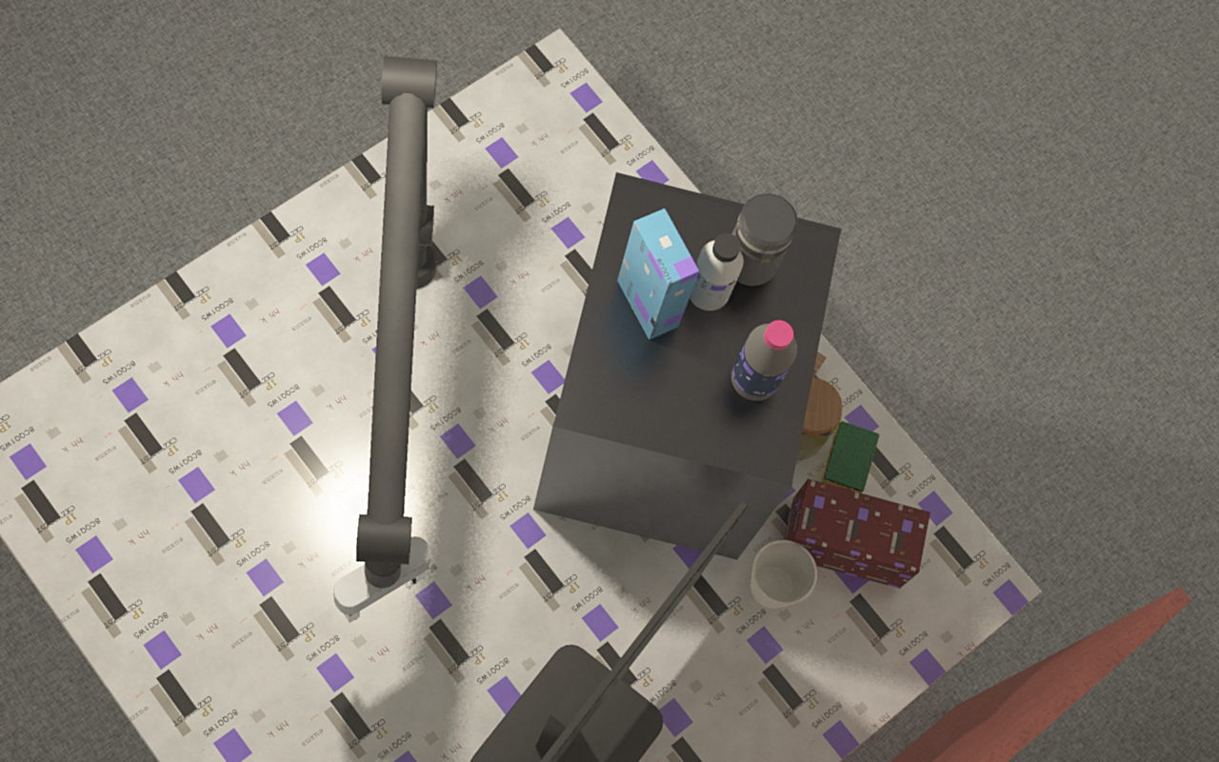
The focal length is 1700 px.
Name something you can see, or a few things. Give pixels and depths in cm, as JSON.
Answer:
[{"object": "sponge", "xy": [850, 457], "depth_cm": 231.5}]

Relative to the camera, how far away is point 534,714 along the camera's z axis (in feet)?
7.116

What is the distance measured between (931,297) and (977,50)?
539 millimetres

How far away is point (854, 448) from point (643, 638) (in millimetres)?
626

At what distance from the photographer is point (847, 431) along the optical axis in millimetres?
2327

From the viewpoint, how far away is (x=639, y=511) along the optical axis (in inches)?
85.46

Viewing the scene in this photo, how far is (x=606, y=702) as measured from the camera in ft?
7.165

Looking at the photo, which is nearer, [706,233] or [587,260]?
[706,233]

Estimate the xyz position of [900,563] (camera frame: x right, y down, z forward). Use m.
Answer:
(0.377, 0.236, 2.198)

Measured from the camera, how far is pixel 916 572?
220.2cm

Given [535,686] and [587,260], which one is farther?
[587,260]

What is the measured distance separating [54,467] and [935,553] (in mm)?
1180

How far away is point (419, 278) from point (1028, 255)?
1336 mm

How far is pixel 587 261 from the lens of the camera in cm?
240.0

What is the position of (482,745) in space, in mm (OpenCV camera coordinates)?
(-161, 462, 2150)

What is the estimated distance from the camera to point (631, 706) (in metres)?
2.186

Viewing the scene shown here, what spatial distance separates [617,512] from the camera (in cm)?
219.6

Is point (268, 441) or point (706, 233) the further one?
point (268, 441)
